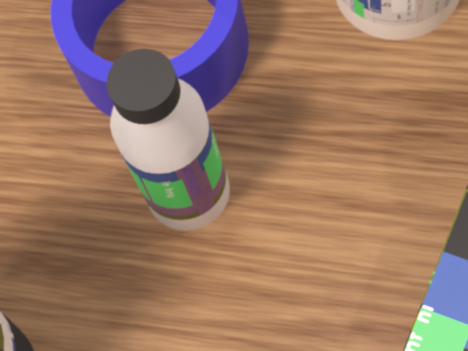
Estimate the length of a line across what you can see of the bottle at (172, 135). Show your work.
Real span ≈ 4.3 cm
Edge pixels: (124, 160), (208, 118)
Span in the image = √((208 - 124)² + (160 - 118)²) = 94 px
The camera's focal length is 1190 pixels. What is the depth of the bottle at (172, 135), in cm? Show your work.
Depth = focal length · real span / span in the image = 1190 · 4.3 / 94 = 54.4 cm
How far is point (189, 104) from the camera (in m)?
0.526
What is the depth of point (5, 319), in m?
0.557
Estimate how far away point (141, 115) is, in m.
0.504
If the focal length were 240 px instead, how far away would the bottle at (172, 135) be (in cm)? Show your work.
Depth = focal length · real span / span in the image = 240 · 4.3 / 94 = 11.0 cm
